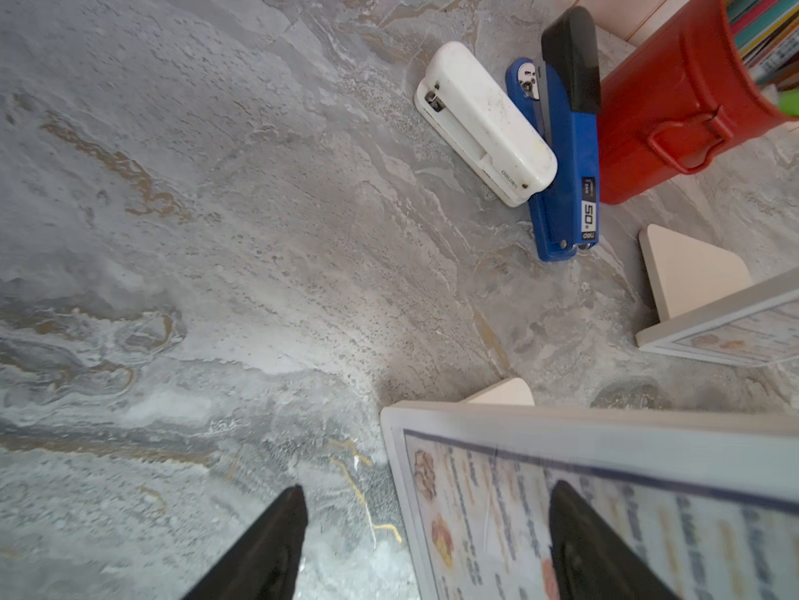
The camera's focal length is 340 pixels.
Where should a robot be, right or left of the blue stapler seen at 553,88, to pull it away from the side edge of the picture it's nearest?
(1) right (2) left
2
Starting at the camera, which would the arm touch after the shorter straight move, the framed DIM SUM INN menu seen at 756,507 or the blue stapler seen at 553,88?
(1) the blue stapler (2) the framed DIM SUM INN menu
2
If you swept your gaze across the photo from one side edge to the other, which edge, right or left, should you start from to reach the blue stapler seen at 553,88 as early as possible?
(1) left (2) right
2
